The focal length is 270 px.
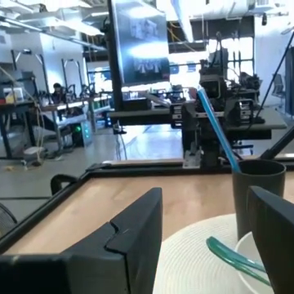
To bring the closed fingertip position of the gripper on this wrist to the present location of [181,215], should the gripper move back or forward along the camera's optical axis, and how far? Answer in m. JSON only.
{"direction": "forward", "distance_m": 0.419}

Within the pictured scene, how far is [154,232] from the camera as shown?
8.6 centimetres

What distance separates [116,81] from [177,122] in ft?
2.194

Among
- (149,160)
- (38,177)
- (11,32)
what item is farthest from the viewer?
(11,32)

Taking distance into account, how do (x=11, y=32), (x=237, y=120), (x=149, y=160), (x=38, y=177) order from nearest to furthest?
(x=237, y=120) → (x=149, y=160) → (x=38, y=177) → (x=11, y=32)

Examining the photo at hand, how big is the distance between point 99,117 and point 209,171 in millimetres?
5212

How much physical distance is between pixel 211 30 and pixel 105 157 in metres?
2.998

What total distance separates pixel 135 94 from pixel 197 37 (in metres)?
4.011

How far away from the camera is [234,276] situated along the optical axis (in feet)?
1.115

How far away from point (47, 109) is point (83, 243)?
189.35 inches

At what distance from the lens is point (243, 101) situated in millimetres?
554

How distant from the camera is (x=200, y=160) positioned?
2.601 ft

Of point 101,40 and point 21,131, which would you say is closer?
point 21,131

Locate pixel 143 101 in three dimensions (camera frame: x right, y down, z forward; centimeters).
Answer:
(-1.3, -20.9, 123.9)

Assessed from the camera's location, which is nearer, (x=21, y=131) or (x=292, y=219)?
(x=292, y=219)

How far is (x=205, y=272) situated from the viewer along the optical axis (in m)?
0.357

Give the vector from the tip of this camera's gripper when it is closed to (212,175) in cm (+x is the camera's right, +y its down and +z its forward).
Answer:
(16.3, 5.9, 62.2)

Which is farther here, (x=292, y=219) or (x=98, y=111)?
(x=98, y=111)

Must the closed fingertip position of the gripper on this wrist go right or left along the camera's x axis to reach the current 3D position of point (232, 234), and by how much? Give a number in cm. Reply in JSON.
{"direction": "right", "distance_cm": 12.5}

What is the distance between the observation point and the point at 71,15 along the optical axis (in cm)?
521.3

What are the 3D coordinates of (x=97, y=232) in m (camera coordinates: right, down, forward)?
(-0.013, 0.022, 0.070)

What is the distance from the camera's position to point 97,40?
5.586m

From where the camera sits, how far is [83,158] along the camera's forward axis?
14.486 feet

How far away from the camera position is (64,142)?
16.920 ft

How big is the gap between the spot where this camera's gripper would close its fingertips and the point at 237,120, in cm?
48.0

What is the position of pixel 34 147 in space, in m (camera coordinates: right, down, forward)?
(-1.833, 0.008, 4.606)
